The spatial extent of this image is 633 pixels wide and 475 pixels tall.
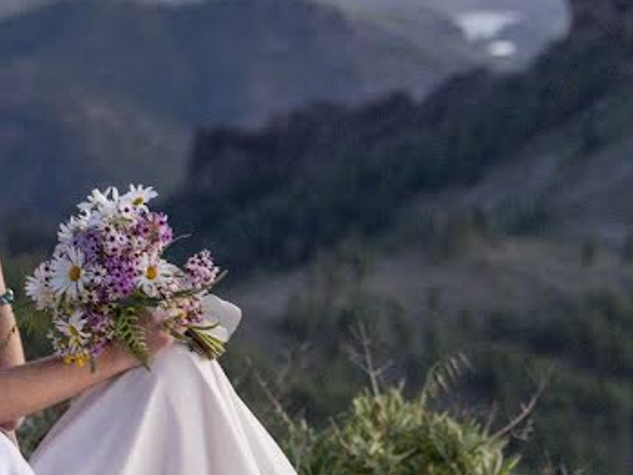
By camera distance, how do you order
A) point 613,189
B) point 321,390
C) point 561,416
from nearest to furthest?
1. point 321,390
2. point 561,416
3. point 613,189

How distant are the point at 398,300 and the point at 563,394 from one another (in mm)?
9373

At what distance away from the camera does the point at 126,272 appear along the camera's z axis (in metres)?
4.69

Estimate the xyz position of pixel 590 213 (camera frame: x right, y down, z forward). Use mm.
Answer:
(9442, -838, 68692)

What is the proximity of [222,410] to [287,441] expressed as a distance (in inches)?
140

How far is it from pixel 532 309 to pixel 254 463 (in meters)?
53.5

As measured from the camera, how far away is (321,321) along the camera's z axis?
53.9m

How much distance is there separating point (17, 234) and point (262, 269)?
1057 cm

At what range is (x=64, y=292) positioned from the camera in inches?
185

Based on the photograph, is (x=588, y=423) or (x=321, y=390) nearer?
(x=321, y=390)

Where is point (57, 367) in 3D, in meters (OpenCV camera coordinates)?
(-0.60, 0.30, 4.52)

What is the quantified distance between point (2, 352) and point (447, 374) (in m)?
4.24

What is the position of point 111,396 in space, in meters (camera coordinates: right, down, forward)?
(-0.50, 0.39, 4.78)

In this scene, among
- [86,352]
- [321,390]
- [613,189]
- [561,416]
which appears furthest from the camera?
[613,189]

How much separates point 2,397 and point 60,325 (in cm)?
29

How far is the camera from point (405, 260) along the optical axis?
64.4 m

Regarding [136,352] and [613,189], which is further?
[613,189]

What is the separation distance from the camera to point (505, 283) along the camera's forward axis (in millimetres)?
59889

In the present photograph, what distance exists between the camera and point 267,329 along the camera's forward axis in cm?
5544

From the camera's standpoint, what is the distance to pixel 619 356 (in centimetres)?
5510

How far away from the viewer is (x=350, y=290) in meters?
58.4

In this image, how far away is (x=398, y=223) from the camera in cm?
7795
